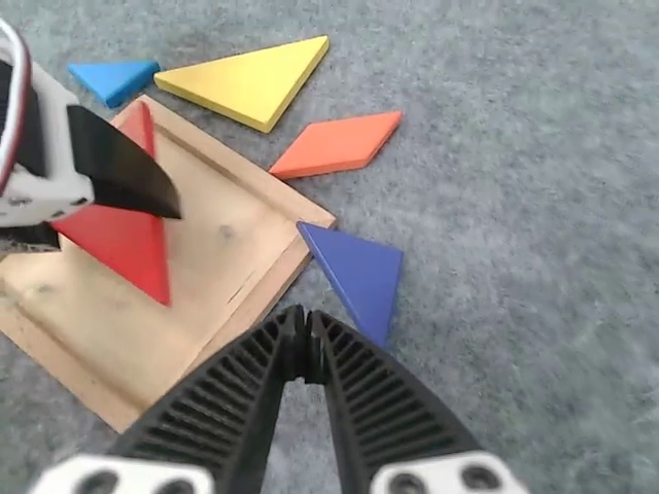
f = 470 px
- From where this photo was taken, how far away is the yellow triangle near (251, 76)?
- 25.0 centimeters
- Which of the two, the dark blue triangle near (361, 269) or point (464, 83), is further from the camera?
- Point (464, 83)
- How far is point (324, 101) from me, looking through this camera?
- 25.1 centimeters
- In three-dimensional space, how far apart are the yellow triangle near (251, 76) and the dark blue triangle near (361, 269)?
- 12.4 centimeters
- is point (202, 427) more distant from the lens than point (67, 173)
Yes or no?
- No
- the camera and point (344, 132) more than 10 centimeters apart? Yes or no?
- Yes
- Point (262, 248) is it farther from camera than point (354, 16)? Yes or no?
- No
